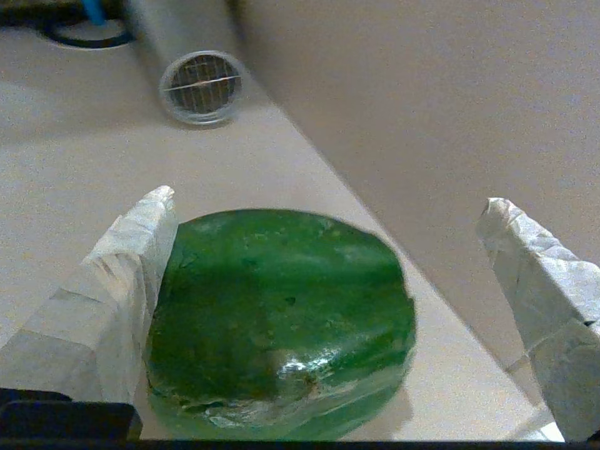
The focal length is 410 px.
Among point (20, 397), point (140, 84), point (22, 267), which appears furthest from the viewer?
point (140, 84)

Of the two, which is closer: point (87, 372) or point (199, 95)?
point (87, 372)

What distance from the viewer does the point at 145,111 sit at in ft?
0.938

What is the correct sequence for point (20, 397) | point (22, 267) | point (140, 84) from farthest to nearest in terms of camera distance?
point (140, 84), point (22, 267), point (20, 397)

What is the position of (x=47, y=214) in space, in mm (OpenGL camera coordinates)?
(-139, 6, -221)

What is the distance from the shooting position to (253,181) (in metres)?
0.259

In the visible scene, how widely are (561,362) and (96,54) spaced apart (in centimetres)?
35.9

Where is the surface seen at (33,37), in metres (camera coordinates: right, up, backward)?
(-0.214, 0.150, -0.322)

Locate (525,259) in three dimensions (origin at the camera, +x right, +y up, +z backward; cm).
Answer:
(5.7, -0.9, -10.2)

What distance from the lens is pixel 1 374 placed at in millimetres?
69

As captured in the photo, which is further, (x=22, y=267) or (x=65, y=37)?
(x=65, y=37)

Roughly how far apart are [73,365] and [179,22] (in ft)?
0.780

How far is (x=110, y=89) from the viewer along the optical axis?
296mm

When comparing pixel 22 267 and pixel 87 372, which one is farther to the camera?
pixel 22 267

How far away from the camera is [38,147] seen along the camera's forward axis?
25.0 cm

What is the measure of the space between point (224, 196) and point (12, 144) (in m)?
0.135

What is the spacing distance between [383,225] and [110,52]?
25.6 centimetres

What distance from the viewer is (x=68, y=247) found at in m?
0.211

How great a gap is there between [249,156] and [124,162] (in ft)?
0.260

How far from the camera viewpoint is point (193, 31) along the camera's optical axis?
0.247 m

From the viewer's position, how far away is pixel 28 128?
0.850ft

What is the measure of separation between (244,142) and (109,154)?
0.087 m

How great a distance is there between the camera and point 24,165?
0.240 metres
